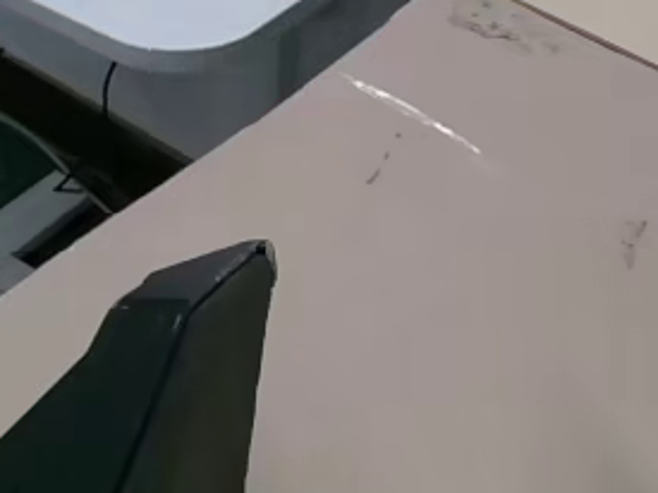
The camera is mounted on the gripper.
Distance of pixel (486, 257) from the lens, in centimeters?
around 19.6 centimeters
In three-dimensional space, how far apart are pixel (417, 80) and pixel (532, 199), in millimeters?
around 47 millimeters
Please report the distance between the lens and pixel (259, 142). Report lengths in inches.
around 8.4 inches
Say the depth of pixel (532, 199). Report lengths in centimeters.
around 21.0 centimeters
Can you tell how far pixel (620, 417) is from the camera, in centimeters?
around 17.1 centimeters
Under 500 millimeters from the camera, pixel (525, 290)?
yes
